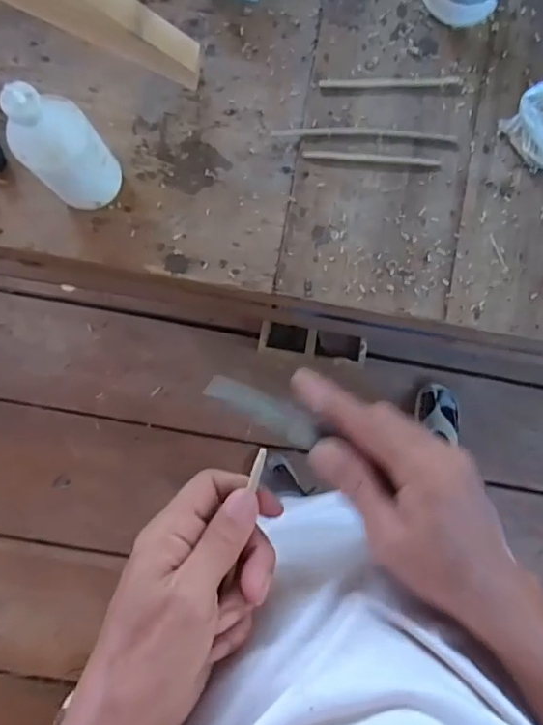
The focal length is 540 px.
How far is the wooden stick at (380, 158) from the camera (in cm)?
62.2
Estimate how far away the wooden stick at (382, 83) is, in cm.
63.0
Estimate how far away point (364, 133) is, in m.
0.617
